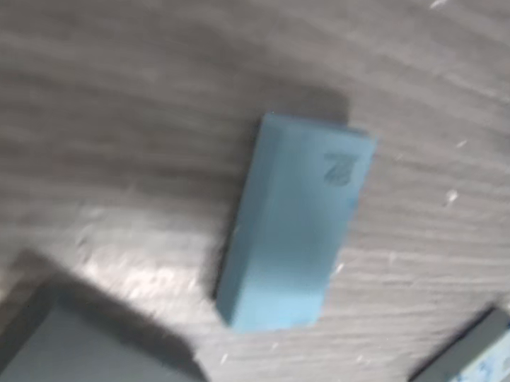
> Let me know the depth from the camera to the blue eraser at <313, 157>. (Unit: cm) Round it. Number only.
9
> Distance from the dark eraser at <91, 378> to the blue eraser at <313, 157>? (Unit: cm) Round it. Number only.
6
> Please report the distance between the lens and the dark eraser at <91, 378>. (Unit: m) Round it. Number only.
0.09
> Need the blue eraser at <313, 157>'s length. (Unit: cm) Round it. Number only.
4
